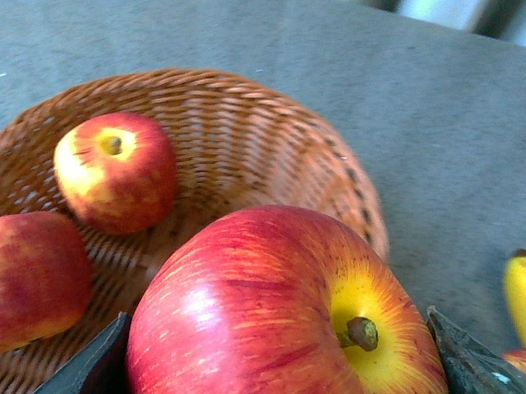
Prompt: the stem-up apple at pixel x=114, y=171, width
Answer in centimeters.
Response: Around 6.8 centimeters, I'd say.

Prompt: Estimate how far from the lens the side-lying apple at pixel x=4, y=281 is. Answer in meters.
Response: Roughly 0.171 meters from the viewpoint.

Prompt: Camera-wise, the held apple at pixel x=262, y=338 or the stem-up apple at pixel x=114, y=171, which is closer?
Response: That's the held apple.

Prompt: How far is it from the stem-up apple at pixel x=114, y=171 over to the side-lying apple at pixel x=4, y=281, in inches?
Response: Around 3.1 inches.

